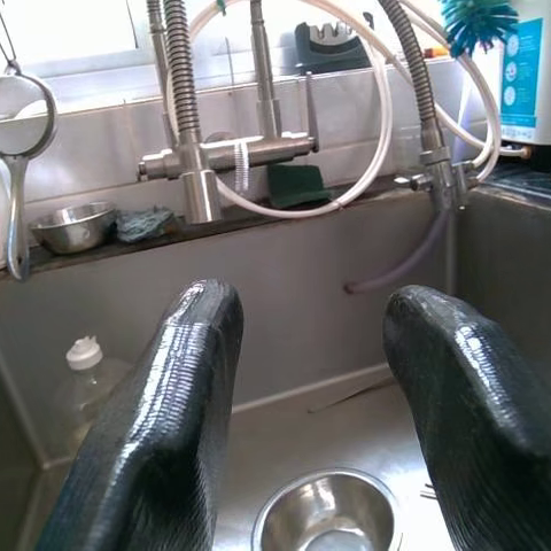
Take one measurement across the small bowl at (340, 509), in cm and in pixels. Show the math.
Physical span ≈ 11.9 cm
Endpoints: (262, 509), (393, 509)
Apparent span = 393 - 262 = 131 px
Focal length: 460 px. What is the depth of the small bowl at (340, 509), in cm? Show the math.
Depth = focal length × physical span / apparent span = 460 × 11.9 / 131 = 41.8 cm
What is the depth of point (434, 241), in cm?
55.7
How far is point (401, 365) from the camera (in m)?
0.096
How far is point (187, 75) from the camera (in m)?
0.285
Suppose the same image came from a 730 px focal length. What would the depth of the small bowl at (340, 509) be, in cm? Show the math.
Depth = focal length × physical span / apparent span = 730 × 11.9 / 131 = 66.3 cm
